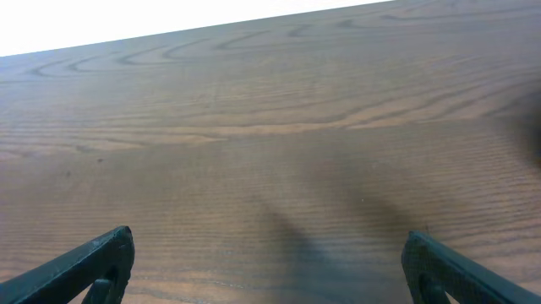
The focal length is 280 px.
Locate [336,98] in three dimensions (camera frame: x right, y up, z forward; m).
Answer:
(0.087, 0.067, 0.348)

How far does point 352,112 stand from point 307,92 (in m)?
0.070

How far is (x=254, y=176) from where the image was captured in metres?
0.284

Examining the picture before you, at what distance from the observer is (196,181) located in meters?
0.292

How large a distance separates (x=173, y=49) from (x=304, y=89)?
0.294m

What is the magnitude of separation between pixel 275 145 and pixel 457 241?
0.187 meters

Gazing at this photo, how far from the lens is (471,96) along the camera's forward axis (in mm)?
313

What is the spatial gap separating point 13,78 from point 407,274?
74.4 centimetres

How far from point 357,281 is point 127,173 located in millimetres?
266

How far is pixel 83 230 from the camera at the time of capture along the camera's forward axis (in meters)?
0.271

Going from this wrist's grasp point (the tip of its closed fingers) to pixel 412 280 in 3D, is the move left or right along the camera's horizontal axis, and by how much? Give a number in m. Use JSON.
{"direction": "right", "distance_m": 0.048}

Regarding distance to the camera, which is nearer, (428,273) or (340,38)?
(428,273)

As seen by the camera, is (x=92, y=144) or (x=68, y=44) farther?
(x=68, y=44)

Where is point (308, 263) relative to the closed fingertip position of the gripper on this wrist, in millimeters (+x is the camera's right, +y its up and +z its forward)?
(33, -54, 122)

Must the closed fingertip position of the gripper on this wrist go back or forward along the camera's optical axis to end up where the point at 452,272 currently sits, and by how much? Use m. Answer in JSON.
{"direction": "back", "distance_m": 0.024}

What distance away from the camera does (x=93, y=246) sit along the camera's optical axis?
3.05 inches

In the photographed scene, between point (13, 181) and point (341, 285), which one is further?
point (13, 181)

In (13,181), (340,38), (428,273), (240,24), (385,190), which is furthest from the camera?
(240,24)

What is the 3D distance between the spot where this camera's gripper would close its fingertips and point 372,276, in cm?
14.6

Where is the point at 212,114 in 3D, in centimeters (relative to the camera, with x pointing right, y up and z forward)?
(-7.4, 4.9, 36.6)

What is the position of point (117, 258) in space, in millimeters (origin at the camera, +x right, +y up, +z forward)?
(-48, -34, 87)

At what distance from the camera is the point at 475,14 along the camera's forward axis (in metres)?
0.435

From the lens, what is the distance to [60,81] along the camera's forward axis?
0.505 metres

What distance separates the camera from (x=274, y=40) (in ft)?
1.576

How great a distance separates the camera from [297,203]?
255mm

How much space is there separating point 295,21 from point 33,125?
1.552ft

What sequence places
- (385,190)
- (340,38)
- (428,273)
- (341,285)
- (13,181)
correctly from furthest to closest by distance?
(340,38)
(13,181)
(385,190)
(341,285)
(428,273)
